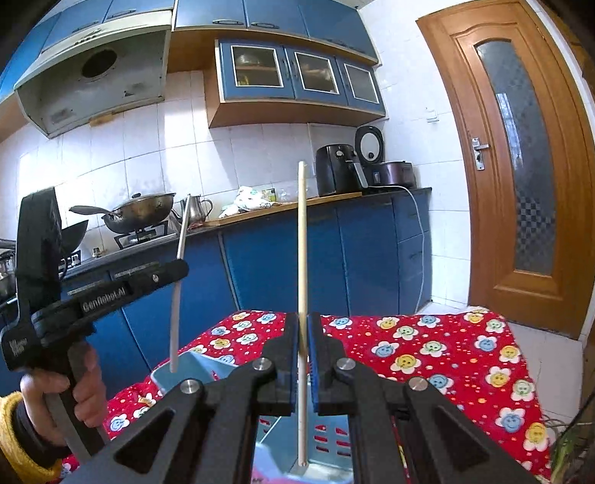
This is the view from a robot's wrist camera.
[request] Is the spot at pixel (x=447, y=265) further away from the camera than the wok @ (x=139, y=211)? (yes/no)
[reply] yes
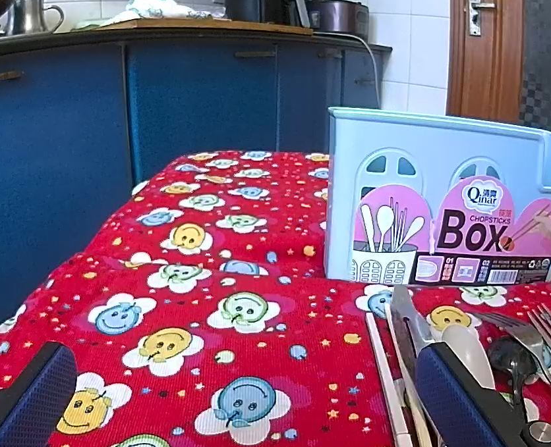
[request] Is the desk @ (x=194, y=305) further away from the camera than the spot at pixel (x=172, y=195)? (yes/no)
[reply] no
